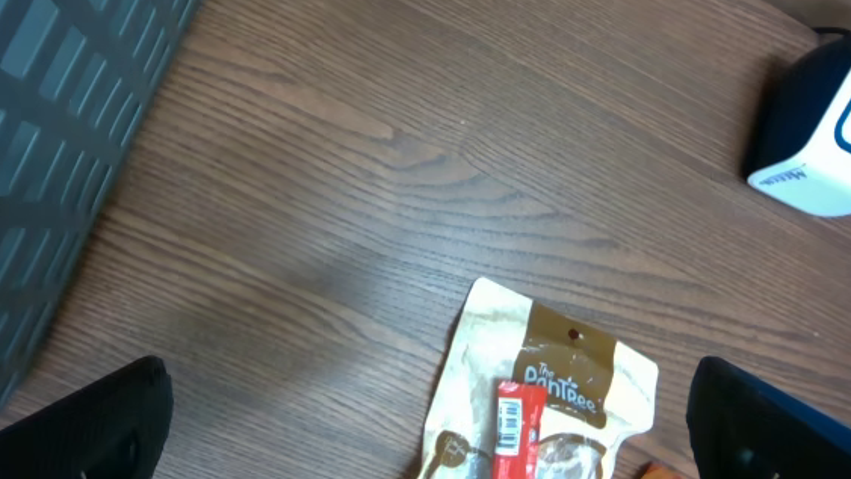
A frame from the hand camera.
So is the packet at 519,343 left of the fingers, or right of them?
Right
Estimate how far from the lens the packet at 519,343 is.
About 32.4 cm
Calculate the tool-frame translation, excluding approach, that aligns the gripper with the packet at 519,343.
Right by 6.5 cm / down by 14.9 cm
